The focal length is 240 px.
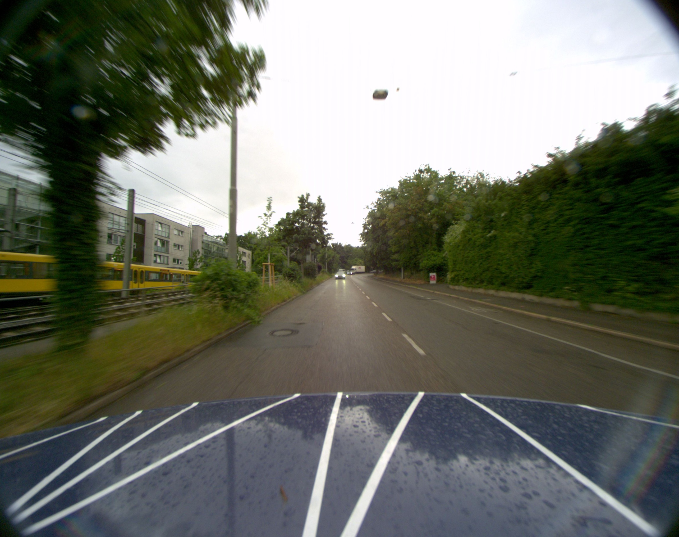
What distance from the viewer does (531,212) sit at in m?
10.6

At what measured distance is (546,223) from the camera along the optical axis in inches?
382

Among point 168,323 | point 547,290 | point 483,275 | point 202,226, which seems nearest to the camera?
point 168,323

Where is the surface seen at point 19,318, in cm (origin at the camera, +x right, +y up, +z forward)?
(-1284, -199, 964)

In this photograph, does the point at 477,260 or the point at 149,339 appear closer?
the point at 149,339

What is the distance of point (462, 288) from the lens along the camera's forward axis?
16745mm

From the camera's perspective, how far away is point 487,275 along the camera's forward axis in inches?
539

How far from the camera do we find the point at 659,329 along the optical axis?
6169mm

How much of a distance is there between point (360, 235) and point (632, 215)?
43939 mm

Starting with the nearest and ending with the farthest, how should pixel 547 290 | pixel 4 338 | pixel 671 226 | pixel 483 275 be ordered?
pixel 671 226 < pixel 4 338 < pixel 547 290 < pixel 483 275

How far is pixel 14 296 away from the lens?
47.7ft

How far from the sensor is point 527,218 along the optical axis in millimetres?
10502

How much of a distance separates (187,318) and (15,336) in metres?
5.92

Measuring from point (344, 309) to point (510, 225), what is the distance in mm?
9241

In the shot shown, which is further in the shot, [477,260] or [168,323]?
[477,260]

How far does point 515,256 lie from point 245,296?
12.1 m

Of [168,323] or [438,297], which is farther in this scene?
[438,297]

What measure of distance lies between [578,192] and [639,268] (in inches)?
134

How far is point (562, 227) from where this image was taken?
9042 mm

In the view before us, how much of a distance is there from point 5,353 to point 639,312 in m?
15.0

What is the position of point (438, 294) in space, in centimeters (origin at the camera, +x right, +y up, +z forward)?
(653, -172, 1599)

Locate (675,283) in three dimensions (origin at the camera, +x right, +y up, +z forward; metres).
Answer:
(8.63, -0.40, 6.18)

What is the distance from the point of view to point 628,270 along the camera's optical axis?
7020 millimetres
